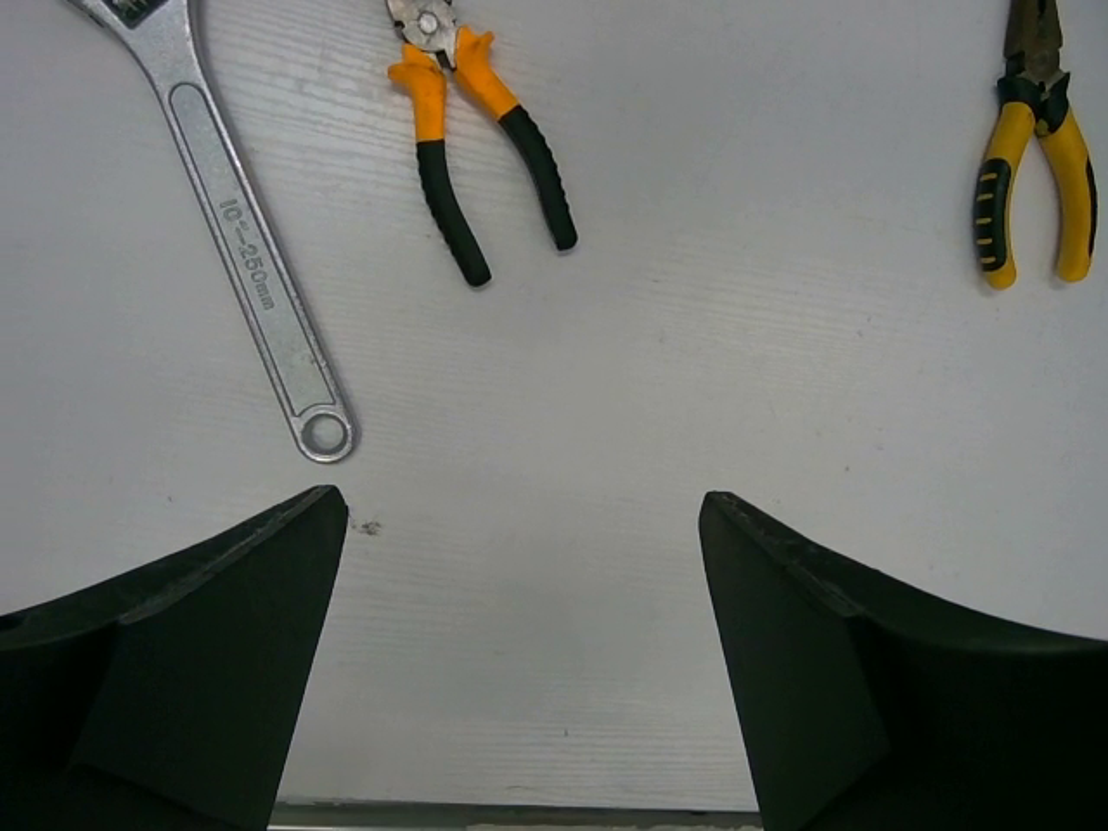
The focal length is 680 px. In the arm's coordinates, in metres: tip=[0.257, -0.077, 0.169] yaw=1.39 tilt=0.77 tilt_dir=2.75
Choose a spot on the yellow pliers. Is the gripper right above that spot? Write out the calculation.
Yellow pliers: pixel (1032, 87)
Spot straight below the gripper: (467, 418)
Gap right in the picture ≈ 0.258 m
Gap up in the picture ≈ 0.149 m
Picture right, in the arm's axes = (cos(yaw), sin(yaw)) = (cos(1.39), sin(1.39)) = (0.180, 0.984)
Picture up, in the arm's axes = (-sin(yaw), cos(yaw)) = (-0.984, 0.180)
Move = gap right × picture right + gap up × picture up = 0.258 × (0.180, 0.984) + 0.149 × (-0.984, 0.180) = (-0.100, 0.281) m
Target = tip + move = (0.257, -0.077) + (-0.100, 0.281) = (0.157, 0.204) m
Distance to move = √((-0.100)² + 0.281²) = 0.298 m
Lined up (within 0.02 m)? 0.298 ≥ 0.02, so no
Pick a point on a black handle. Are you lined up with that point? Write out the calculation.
Black handle: pixel (516, 122)
Spot straight below the gripper: (467, 418)
Gap right in the picture ≈ 0.020 m
Gap up in the picture ≈ 0.122 m
Picture right, in the arm's axes = (cos(yaw), sin(yaw)) = (cos(1.39), sin(1.39)) = (0.180, 0.984)
Picture up, in the arm's axes = (-sin(yaw), cos(yaw)) = (-0.984, 0.180)
Move = gap right × picture right + gap up × picture up = 0.020 × (0.180, 0.984) + 0.122 × (-0.984, 0.180) = (-0.116, 0.042) m
Target = tip + move = (0.257, -0.077) + (-0.116, 0.042) = (0.141, -0.035) m
Distance to move = √((-0.116)² + 0.042²) = 0.123 m
Lined up (within 0.02 m)? 0.123 ≥ 0.02, so no
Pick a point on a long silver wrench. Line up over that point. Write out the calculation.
Long silver wrench: pixel (156, 30)
Spot straight below the gripper: (467, 418)
Gap right in the picture ≈ -0.115 m
Gap up in the picture ≈ 0.151 m
Picture right, in the arm's axes = (cos(yaw), sin(yaw)) = (cos(1.39), sin(1.39)) = (0.180, 0.984)
Picture up, in the arm's axes = (-sin(yaw), cos(yaw)) = (-0.984, 0.180)
Move = gap right × picture right + gap up × picture up = -0.115 × (0.180, 0.984) + 0.151 × (-0.984, 0.180) = (-0.169, -0.086) m
Target = tip + move = (0.257, -0.077) + (-0.169, -0.086) = (0.088, -0.163) m
Distance to move = √((-0.169)² + (-0.086)²) = 0.190 m
Lined up before moving (within 0.02 m)? 0.190 ≥ 0.02, so no
